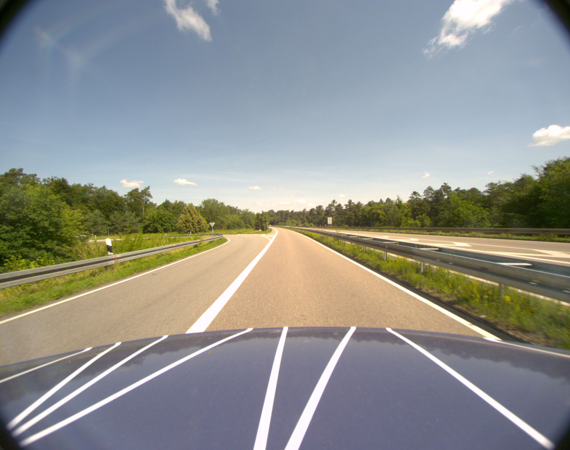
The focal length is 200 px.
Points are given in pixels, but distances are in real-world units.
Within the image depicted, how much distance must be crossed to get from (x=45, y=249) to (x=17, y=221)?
3.25 m

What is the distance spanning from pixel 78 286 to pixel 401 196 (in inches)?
1500

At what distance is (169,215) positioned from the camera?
76885 mm

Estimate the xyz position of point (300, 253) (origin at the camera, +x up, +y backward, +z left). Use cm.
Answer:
(-154, -1161, -83)

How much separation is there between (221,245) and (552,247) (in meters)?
21.3

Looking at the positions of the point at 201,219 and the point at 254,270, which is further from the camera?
the point at 201,219

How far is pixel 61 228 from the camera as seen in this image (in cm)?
1968

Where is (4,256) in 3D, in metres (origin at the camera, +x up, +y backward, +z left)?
(-2.17, -14.82, 20.87)

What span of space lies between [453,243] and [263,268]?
42.7ft

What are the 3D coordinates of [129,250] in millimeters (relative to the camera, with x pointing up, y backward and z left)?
(-1462, -12716, 9962)

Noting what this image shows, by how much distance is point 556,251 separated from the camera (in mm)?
8870

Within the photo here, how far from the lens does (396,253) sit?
586 centimetres

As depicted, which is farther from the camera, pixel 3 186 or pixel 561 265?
pixel 3 186

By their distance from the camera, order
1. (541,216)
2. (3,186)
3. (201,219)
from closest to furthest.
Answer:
(541,216) → (3,186) → (201,219)

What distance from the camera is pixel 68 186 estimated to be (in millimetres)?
66215

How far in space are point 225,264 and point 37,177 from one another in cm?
12035

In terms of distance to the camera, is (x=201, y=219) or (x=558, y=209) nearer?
(x=558, y=209)

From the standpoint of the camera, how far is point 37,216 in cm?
1697

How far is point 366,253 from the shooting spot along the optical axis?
9.52m

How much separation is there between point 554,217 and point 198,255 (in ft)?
81.1

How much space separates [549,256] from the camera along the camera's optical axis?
7842 millimetres

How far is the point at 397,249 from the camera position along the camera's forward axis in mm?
6963

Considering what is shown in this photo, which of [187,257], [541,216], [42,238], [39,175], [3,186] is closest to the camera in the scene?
[187,257]
